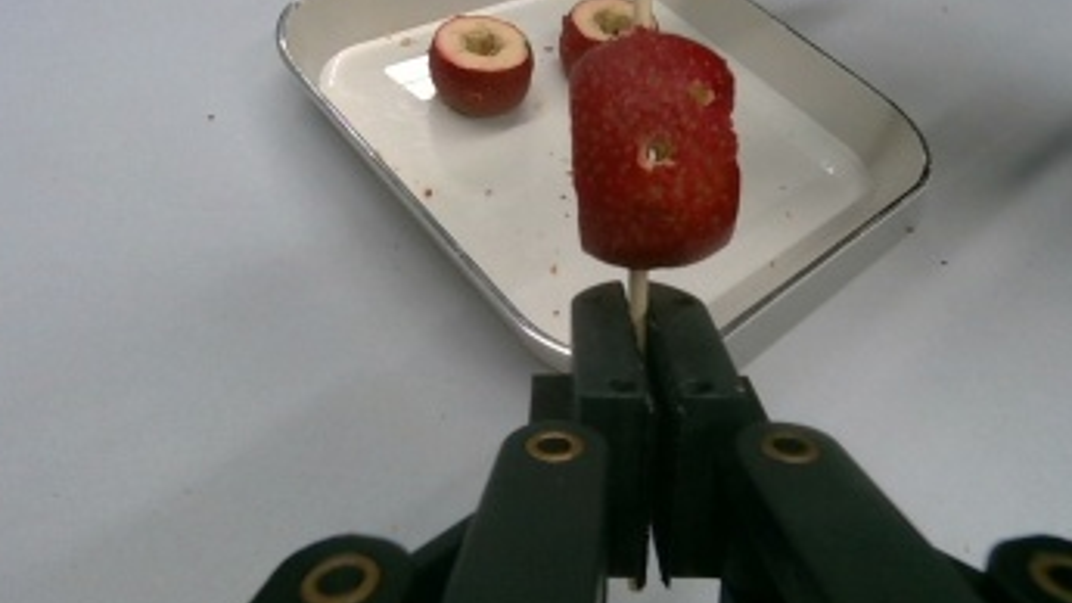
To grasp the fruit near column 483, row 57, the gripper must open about 2.8 centimeters.
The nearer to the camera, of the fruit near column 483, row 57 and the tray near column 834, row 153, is the fruit.
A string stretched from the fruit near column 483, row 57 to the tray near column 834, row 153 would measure 11.5 centimeters.
